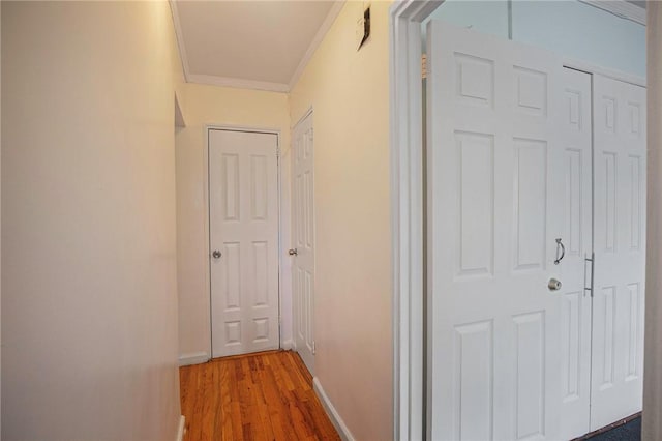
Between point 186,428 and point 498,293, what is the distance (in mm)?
1926

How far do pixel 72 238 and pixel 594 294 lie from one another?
7.61 feet

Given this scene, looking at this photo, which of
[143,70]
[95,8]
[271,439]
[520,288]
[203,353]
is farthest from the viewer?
[203,353]

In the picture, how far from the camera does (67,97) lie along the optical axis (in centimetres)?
55

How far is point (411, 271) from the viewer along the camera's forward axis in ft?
3.88

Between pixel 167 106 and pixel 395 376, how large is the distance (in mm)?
1628

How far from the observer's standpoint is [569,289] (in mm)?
1631

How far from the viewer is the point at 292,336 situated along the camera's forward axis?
2902mm

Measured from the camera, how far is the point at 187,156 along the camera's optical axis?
2.58m

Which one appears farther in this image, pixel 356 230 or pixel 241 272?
pixel 241 272

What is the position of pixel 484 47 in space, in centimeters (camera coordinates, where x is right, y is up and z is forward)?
(65, 74, 127)

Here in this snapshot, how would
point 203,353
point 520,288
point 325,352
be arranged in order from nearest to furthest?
point 520,288, point 325,352, point 203,353

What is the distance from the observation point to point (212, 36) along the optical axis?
2035 mm

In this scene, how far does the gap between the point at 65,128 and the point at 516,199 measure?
5.09 feet

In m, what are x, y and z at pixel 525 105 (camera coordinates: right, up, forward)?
(0.89, 0.53, 1.37)

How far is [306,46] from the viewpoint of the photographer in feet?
7.08

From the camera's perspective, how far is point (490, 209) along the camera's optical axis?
130 centimetres

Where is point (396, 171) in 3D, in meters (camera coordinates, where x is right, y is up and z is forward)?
(0.26, 0.19, 1.18)

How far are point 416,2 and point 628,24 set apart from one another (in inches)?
71.6

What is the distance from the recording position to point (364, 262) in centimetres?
146

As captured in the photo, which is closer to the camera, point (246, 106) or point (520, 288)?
point (520, 288)

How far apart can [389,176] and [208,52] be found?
1851 millimetres
